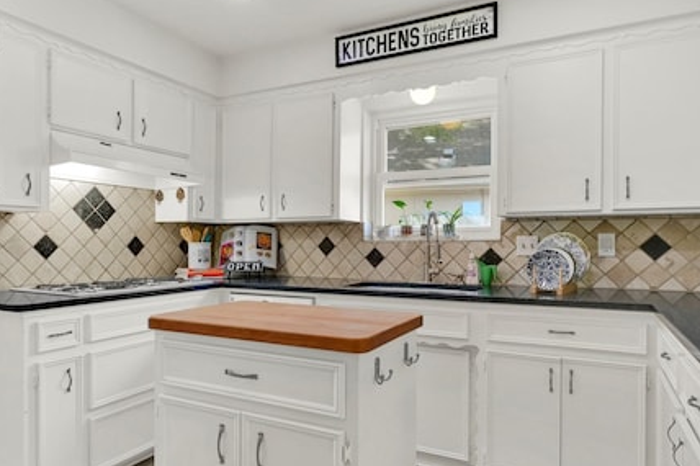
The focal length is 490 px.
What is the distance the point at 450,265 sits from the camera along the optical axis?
3172 mm

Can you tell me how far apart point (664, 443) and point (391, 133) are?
2.48 meters

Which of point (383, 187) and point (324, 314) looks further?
point (383, 187)

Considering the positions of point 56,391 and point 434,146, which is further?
point 434,146

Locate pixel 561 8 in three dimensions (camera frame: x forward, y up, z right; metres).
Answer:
(2.63, 1.17, 1.10)

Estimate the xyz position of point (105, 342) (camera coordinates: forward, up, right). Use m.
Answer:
(2.39, -0.55, -1.22)

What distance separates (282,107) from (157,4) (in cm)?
99

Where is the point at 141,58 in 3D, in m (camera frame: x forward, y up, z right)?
(3.02, 1.08, -1.29)

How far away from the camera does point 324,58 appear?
329 cm

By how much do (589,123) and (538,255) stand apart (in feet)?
2.37

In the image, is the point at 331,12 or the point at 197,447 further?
the point at 331,12

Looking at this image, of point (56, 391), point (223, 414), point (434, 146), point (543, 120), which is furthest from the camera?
point (434, 146)

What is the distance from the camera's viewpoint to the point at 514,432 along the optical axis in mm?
2350

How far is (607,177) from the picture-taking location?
2544mm

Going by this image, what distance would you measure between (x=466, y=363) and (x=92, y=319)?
1845mm

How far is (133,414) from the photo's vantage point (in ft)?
8.30

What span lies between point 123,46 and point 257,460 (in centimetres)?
253

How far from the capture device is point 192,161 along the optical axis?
135 inches

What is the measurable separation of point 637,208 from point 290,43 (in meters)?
2.37

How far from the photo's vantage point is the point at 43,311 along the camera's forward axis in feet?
6.89

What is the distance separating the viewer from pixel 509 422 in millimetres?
2360

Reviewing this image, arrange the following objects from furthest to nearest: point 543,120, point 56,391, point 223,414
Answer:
point 543,120, point 56,391, point 223,414

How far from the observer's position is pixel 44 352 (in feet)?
6.93
